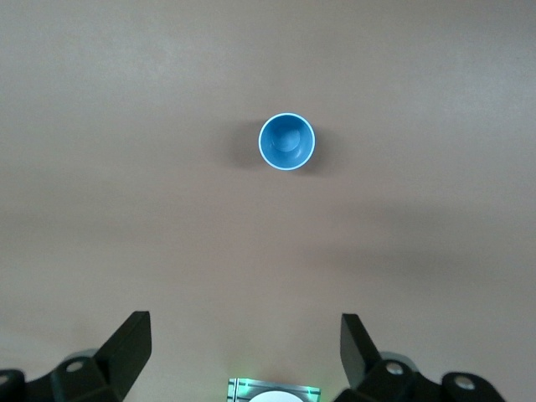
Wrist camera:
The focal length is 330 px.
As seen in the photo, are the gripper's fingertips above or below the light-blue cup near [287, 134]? below
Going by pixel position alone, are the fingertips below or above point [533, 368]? above
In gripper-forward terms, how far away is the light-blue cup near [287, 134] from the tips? around 15.9 inches
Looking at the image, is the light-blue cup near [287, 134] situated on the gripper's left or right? right
